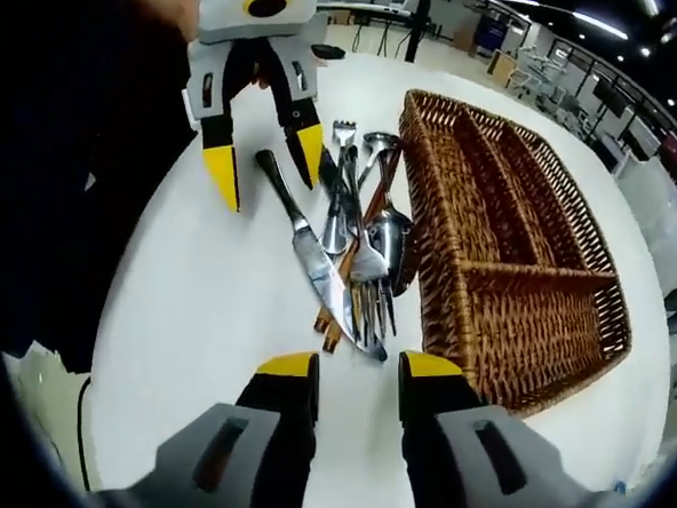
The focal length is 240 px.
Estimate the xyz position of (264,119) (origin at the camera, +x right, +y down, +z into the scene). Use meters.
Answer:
(-0.103, -0.181, 0.281)

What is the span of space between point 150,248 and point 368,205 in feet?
0.694

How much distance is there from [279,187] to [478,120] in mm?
298

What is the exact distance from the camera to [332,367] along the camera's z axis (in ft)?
0.483

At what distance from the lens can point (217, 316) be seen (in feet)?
0.514

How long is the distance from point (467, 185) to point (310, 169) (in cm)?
17.4

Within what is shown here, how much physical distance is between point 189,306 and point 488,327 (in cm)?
23.3

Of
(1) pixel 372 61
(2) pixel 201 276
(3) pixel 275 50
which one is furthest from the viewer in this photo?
(1) pixel 372 61

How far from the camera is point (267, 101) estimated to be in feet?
1.015

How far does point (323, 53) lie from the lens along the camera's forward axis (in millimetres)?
429

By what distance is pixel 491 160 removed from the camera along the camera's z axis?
20.8 centimetres

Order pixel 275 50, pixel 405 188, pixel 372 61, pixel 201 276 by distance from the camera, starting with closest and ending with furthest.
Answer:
pixel 275 50, pixel 201 276, pixel 405 188, pixel 372 61

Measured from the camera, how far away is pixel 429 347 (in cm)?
14.8

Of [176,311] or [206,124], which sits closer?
[206,124]

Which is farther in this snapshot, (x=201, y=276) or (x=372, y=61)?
(x=372, y=61)

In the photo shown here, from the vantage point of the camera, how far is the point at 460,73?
2629 millimetres

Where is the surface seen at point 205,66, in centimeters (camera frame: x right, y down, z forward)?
(-9.4, -12.5, 10.8)

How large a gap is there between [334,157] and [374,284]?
0.147 metres

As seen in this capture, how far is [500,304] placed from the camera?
0.165 metres

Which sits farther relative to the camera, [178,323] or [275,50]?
[178,323]

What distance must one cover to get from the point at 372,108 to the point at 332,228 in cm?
23.7

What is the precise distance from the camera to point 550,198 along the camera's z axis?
19.6 centimetres

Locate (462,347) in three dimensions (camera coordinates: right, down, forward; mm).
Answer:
(65, 50, 110)
